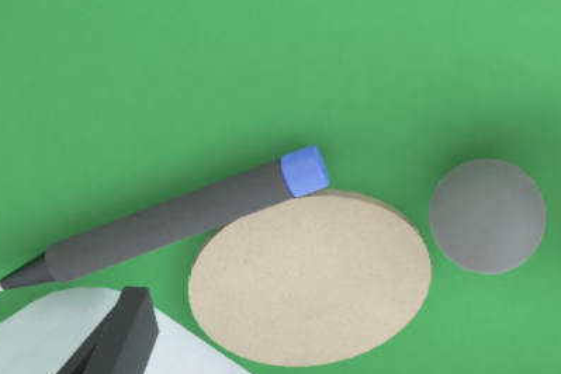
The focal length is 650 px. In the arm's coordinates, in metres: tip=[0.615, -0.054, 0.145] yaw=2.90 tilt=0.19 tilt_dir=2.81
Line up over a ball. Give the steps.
Ball: pixel (487, 215)
Where the gripper would land: (351, 64)
Offset right in the image ≈ 0.039 m
Offset up in the image ≈ -0.039 m
Image right, in the arm's axes = (cos(yaw), sin(yaw)) = (cos(2.90), sin(2.90)) = (-0.971, 0.239)
Image up, in the arm's axes = (-sin(yaw), cos(yaw)) = (-0.239, -0.971)
Move = offset right · image right + offset up · image up = 0.039 · (-0.971, 0.239) + (-0.039) · (-0.239, -0.971) = (-0.029, 0.047) m
New position = tip + move = (0.615, -0.054) + (-0.029, 0.047) = (0.586, -0.007) m
Distance to move = √((-0.029)² + 0.047²) = 0.055 m
Already lined up (within 0.02 m)? 0.055 ≥ 0.02, so no
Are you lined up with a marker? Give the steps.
Marker: pixel (172, 220)
Where the gripper would land: (351, 64)
Offset right in the image ≈ -0.062 m
Offset up in the image ≈ -0.046 m
Image right, in the arm's axes = (cos(yaw), sin(yaw)) = (cos(2.90), sin(2.90)) = (-0.971, 0.239)
Image up, in the arm's axes = (-sin(yaw), cos(yaw)) = (-0.239, -0.971)
Move = offset right · image right + offset up · image up = -0.062 · (-0.971, 0.239) + (-0.046) · (-0.239, -0.971) = (0.071, 0.030) m
New position = tip + move = (0.615, -0.054) + (0.071, 0.030) = (0.686, -0.024) m
Distance to move = √(0.071² + 0.030²) = 0.077 m
Lined up (within 0.02 m)? 0.077 ≥ 0.02, so no
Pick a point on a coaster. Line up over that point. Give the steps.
Coaster: pixel (310, 279)
Where the gripper would land: (351, 64)
Offset right in the image ≈ -0.017 m
Offset up in the image ≈ -0.091 m
Image right, in the arm's axes = (cos(yaw), sin(yaw)) = (cos(2.90), sin(2.90)) = (-0.971, 0.239)
Image up, in the arm's axes = (-sin(yaw), cos(yaw)) = (-0.239, -0.971)
Move = offset right · image right + offset up · image up = -0.017 · (-0.971, 0.239) + (-0.091) · (-0.239, -0.971) = (0.038, 0.084) m
New position = tip + move = (0.615, -0.054) + (0.038, 0.084) = (0.653, 0.030) m
Distance to move = √(0.038² + 0.084²) = 0.092 m
Already lined up (within 0.02 m)? 0.092 ≥ 0.02, so no
